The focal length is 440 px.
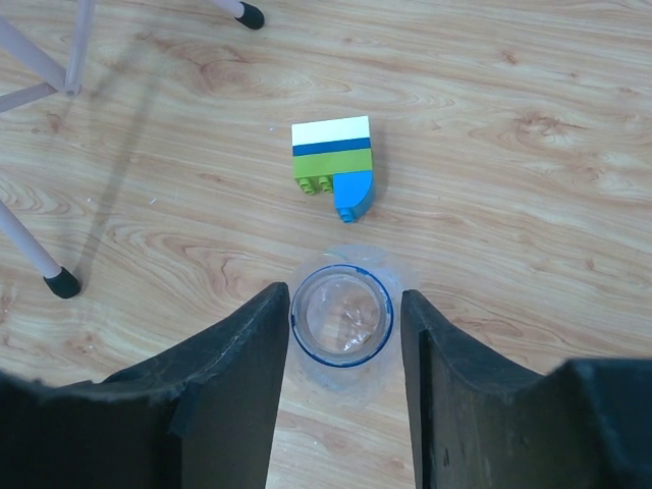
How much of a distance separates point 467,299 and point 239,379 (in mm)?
275

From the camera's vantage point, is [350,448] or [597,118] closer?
[350,448]

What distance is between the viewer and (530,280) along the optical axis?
0.33m

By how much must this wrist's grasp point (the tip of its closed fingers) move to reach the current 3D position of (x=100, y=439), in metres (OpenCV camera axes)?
(-0.032, 0.005, -0.097)

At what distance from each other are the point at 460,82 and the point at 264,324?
343mm

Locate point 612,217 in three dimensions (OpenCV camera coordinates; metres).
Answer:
(0.228, -0.021, 0.328)

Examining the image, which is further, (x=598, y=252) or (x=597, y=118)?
(x=597, y=118)

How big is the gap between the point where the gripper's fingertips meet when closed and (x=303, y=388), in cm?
21.7

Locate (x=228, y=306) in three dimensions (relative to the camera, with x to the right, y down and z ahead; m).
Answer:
(-0.080, 0.051, 0.371)

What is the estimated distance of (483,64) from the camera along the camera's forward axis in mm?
381

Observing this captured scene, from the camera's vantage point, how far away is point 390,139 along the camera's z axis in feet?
1.25

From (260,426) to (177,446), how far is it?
48 mm

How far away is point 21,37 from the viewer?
36.1 centimetres

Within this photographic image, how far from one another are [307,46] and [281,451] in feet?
1.17

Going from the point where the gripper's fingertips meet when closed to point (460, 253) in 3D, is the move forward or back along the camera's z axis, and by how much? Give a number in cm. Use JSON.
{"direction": "forward", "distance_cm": 19.5}

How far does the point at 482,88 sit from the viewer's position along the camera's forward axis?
1.233 ft

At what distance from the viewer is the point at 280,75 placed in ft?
1.37

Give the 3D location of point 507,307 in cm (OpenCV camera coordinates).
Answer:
(14.1, 4.9, 32.8)

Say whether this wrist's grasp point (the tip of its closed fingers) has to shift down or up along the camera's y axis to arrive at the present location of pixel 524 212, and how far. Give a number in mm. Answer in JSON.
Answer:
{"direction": "up", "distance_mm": 43}

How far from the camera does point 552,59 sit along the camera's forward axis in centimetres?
37.0

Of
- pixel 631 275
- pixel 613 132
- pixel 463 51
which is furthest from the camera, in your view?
pixel 463 51

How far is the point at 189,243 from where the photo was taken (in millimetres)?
391

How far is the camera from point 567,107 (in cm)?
35.7

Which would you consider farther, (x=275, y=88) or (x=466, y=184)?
(x=275, y=88)

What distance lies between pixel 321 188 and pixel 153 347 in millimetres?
193

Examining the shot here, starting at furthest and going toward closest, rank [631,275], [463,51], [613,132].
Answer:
[463,51] → [613,132] → [631,275]

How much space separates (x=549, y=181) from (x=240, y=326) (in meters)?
0.32
